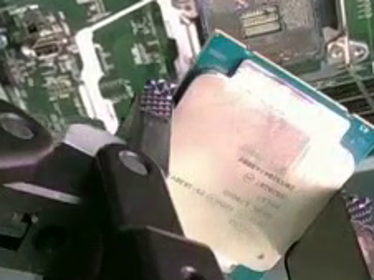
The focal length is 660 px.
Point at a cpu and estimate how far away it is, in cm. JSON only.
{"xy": [272, 174], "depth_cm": 14.8}
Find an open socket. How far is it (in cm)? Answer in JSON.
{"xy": [272, 0], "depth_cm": 32.4}
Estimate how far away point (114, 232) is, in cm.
9.5
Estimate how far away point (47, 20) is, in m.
0.335
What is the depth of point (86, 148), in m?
0.119
